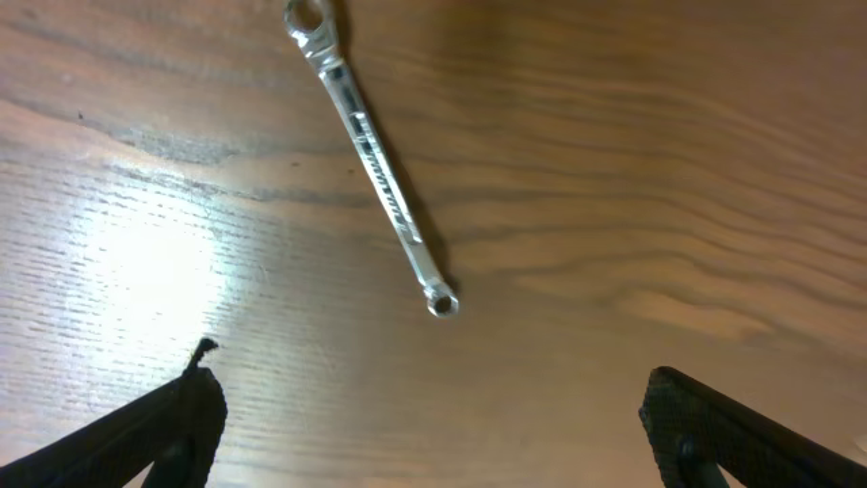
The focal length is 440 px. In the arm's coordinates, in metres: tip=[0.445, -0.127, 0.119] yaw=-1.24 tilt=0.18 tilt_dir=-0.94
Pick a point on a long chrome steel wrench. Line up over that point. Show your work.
Long chrome steel wrench: at (317, 39)
Spot straight below the gripper: (384, 216)
Offset right in the picture: about -0.025 m
Offset up in the picture: about 0.078 m
Picture right, in the arm's axes = (cos(yaw), sin(yaw)) = (cos(-1.24), sin(-1.24)) = (0.325, -0.946)
Picture up, in the arm's axes = (-sin(yaw), cos(yaw)) = (0.946, 0.325)
Move = offset right * picture right + offset up * picture up = -0.025 * (0.325, -0.946) + 0.078 * (0.946, 0.325) = (0.066, 0.049) m
Goal = tip + move = (0.445, -0.127) + (0.066, 0.049) = (0.511, -0.078) m
Length of the move = sqrt(0.066^2 + 0.049^2) = 0.082 m
Lined up already (within 0.02 m)? 0.082 >= 0.02, so no
